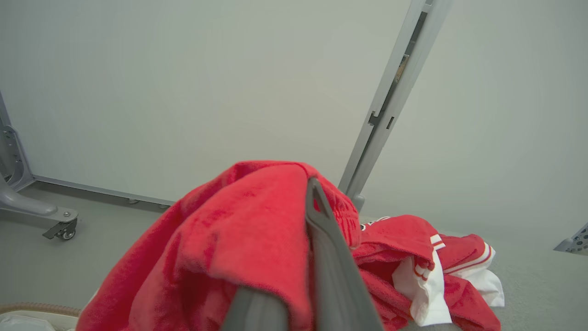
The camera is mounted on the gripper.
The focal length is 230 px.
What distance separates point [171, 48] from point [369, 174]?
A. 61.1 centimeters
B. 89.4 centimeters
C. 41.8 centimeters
A
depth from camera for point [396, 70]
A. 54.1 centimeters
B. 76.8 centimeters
A
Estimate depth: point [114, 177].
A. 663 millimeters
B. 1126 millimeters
A
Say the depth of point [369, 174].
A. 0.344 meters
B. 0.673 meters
B
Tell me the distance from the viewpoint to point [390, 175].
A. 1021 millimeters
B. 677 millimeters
B
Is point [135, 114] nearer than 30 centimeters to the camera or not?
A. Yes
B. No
B
